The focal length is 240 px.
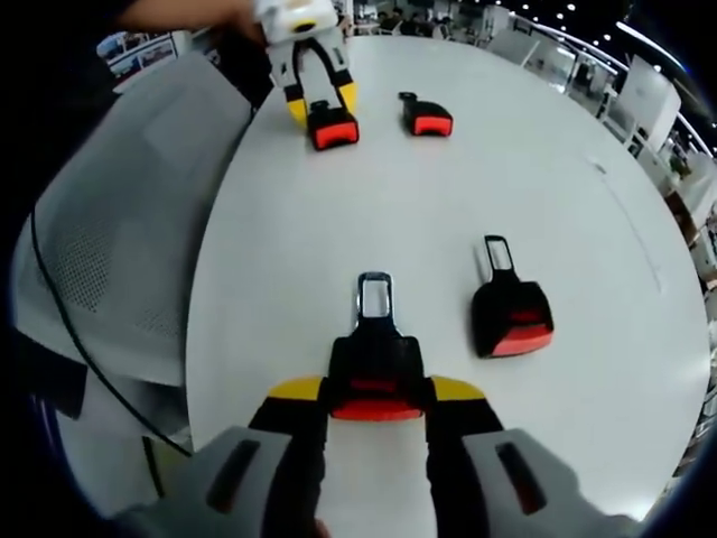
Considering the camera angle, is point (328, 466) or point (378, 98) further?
point (378, 98)

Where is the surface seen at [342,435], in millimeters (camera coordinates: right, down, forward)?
(-14, 93, 114)

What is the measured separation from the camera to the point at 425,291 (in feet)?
0.50

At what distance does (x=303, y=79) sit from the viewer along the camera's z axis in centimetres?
38.2

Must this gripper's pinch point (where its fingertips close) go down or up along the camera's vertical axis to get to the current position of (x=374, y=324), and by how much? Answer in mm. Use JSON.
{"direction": "up", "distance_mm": 33}

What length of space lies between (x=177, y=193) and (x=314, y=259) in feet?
0.59

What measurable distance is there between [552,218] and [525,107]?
1.202 ft

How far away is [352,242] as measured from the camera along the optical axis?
0.17 metres

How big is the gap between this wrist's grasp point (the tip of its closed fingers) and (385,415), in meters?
0.03

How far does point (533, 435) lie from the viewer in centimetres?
10.1

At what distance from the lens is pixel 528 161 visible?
221mm

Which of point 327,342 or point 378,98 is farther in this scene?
point 378,98

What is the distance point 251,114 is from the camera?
0.31 m

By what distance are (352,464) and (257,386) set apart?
0.08 metres

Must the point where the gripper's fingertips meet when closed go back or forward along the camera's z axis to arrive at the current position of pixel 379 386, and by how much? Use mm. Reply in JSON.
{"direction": "back", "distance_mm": 24}

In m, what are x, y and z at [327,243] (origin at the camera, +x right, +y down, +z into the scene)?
(-0.028, -0.023, 0.172)

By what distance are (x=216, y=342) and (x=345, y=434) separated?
0.354 ft

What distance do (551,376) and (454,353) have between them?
0.270ft

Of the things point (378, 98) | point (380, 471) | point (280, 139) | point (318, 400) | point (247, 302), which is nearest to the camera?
point (318, 400)

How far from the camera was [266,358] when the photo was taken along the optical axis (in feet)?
0.45

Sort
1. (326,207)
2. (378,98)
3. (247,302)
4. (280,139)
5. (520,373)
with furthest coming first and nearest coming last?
(378,98)
(280,139)
(326,207)
(247,302)
(520,373)

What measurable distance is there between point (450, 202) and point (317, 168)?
13.0 centimetres

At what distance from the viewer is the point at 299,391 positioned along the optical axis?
0.284 feet

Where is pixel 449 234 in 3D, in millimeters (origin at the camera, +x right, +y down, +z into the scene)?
(64, -30, 172)

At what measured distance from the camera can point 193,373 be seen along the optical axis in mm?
129

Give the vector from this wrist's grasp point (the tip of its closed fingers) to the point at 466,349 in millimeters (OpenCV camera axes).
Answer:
(59, -15, 8)

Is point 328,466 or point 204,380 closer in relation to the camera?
point 328,466
